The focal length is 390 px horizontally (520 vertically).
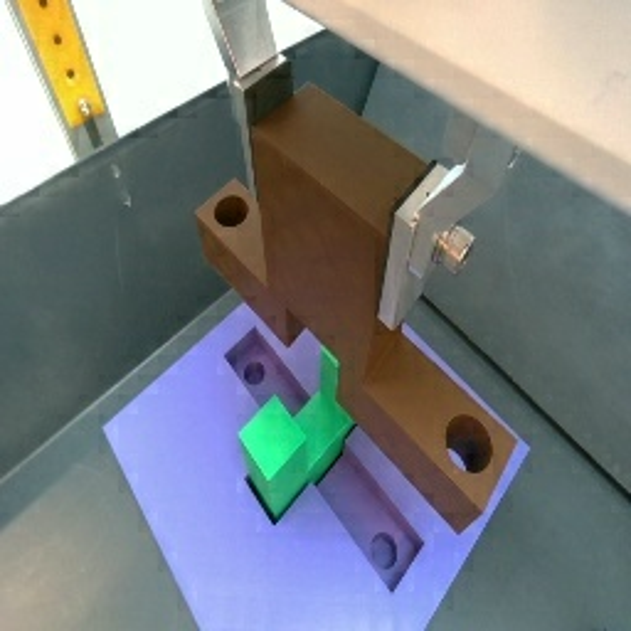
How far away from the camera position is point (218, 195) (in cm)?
22.4

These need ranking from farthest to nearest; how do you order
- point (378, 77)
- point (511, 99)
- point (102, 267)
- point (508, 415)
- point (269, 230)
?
point (378, 77), point (508, 415), point (102, 267), point (269, 230), point (511, 99)

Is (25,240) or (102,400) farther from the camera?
(102,400)

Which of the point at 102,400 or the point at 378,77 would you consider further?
the point at 378,77

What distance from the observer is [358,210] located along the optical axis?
11.8 centimetres

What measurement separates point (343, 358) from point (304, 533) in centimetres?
12.9

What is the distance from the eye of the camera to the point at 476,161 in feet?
0.305

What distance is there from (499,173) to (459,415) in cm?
9.7

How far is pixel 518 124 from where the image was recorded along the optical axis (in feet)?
0.216

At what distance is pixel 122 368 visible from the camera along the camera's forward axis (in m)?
0.367

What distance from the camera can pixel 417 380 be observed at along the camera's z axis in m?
0.174

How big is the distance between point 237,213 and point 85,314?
0.603 ft

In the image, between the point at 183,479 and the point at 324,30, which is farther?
the point at 324,30

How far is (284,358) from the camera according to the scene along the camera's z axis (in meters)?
0.320

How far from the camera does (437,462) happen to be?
0.515ft

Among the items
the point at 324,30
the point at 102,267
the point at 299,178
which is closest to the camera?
the point at 299,178

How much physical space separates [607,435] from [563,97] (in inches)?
13.95

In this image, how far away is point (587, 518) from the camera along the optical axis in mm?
314

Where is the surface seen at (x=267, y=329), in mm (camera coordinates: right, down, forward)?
(-35, 9, 333)

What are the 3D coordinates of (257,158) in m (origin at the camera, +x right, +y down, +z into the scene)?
(-0.019, -0.044, 0.144)

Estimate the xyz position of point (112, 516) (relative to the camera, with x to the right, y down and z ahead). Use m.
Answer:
(-0.161, 0.124, 0.312)

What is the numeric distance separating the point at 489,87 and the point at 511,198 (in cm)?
33.9

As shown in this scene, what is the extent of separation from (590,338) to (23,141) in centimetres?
50.2
